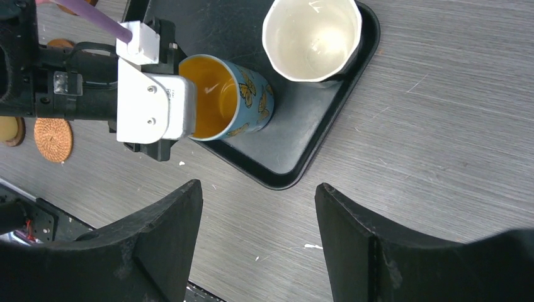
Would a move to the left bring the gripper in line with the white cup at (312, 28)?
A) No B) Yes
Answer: A
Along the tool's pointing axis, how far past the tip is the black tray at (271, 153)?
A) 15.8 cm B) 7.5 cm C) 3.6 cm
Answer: A
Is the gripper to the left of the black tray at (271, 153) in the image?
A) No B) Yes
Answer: B
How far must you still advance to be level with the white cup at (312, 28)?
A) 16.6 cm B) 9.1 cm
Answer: A
